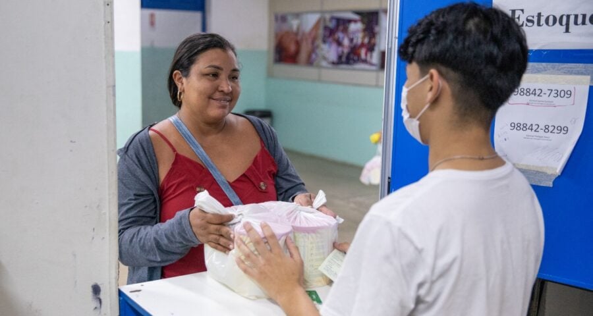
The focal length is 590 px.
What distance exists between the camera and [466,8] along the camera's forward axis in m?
1.10

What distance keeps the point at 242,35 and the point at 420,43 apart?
8054mm

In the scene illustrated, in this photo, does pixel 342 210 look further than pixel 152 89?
No

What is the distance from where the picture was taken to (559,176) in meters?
1.84

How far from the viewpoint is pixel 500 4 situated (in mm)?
1950

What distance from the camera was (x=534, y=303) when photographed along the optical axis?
6.88ft

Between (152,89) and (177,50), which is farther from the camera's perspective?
(152,89)

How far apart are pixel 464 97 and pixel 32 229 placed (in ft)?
3.43

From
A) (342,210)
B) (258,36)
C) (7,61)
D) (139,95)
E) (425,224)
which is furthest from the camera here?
(258,36)

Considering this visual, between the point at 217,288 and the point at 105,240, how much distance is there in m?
0.34

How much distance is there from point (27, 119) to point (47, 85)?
0.30 ft

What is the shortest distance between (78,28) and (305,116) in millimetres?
7438

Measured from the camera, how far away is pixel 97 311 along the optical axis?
5.15ft

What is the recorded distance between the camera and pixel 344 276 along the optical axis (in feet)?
3.62

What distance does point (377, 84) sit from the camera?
25.0 ft

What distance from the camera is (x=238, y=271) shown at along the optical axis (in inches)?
62.4

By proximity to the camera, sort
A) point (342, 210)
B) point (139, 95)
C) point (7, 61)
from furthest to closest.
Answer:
point (139, 95), point (342, 210), point (7, 61)

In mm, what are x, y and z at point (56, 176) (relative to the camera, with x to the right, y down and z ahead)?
(-583, 46, 1442)

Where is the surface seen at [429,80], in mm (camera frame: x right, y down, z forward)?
(247, -144, 1102)

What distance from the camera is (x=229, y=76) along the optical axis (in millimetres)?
2189

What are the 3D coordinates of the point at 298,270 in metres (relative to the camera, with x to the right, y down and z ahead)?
(0.00, 0.28, 1.48)

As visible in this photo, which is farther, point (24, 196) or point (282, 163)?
point (282, 163)

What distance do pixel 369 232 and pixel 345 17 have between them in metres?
7.41
